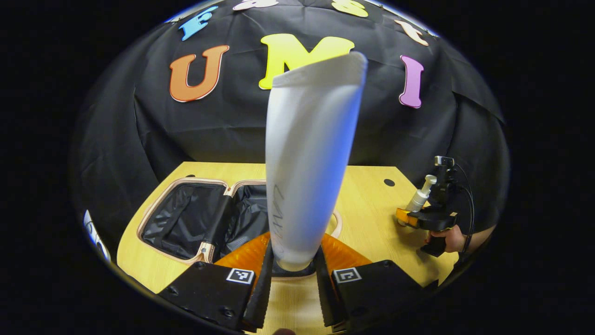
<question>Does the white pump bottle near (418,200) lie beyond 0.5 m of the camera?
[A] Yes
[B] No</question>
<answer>[B]</answer>
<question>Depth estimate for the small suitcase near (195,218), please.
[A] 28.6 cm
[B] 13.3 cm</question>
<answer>[A]</answer>
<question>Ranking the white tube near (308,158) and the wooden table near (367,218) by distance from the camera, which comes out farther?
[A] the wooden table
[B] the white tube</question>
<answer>[A]</answer>
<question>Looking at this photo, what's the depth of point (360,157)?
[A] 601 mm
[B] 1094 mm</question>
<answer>[A]</answer>
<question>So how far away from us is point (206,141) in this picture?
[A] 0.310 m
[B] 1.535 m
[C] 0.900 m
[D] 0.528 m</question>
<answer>[D]</answer>
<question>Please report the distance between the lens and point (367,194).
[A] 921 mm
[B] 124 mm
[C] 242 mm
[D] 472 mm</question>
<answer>[D]</answer>
